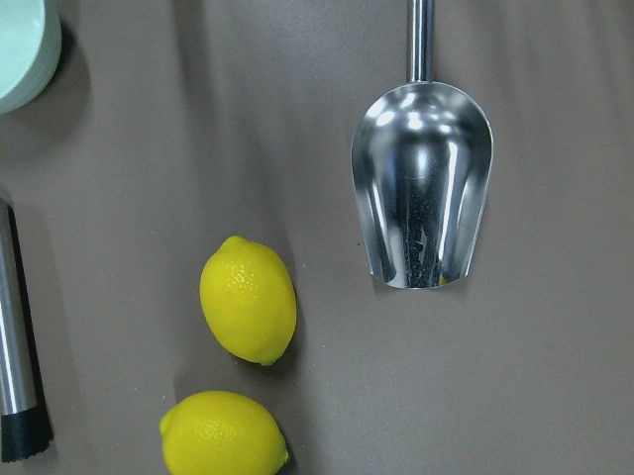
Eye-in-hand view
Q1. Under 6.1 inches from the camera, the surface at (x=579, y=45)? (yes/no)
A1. no

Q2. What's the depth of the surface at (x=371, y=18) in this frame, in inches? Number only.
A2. 14.1

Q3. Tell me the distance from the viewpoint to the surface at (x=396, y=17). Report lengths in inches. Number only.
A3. 14.0

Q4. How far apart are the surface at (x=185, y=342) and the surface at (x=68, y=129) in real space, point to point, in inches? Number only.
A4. 7.9

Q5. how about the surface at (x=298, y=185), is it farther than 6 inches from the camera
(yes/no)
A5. yes

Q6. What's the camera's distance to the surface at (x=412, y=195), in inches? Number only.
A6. 12.8

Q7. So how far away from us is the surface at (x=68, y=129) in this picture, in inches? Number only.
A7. 14.8

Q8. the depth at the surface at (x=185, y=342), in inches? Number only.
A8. 14.3

